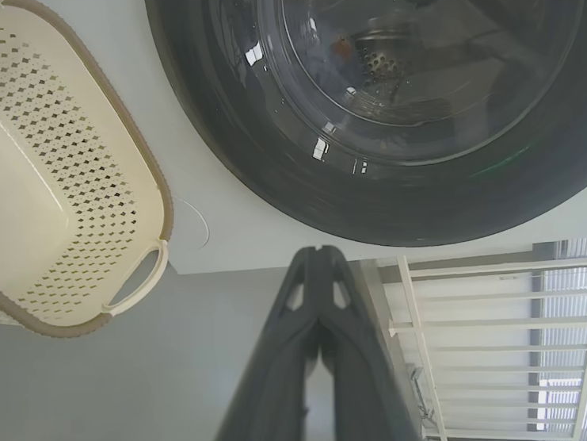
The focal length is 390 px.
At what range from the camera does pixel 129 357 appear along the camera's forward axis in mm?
576

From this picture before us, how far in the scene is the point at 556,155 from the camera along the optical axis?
34.0 cm

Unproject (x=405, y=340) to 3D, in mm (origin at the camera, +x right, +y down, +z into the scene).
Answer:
(534, 571, 1840)

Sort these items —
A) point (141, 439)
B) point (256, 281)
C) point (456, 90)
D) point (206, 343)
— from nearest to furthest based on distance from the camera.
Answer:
point (456, 90), point (141, 439), point (206, 343), point (256, 281)

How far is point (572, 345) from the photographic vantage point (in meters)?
1.55

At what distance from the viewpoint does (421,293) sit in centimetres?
165.9

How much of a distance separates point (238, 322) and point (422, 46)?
25.92 inches

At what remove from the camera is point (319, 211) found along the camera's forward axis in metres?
0.44

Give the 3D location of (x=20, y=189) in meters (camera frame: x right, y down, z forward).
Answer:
(-0.320, -0.036, 0.474)

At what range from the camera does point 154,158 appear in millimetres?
483

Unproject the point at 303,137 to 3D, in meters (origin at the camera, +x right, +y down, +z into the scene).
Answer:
(0.012, -0.090, 0.418)

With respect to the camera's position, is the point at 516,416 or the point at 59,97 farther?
the point at 516,416

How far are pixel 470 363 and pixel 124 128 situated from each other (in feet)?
6.13

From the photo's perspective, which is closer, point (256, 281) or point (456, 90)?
point (456, 90)

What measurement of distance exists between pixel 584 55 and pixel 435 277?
1.40 meters

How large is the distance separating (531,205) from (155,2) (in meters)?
0.41

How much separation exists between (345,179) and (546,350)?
168.6 centimetres

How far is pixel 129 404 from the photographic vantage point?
22.20 inches

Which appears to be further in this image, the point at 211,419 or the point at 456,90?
the point at 211,419

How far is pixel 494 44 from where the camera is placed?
0.34 m

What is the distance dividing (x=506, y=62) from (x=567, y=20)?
0.06m

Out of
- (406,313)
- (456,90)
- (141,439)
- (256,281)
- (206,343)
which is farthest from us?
(406,313)

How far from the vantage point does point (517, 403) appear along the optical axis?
6.085 ft
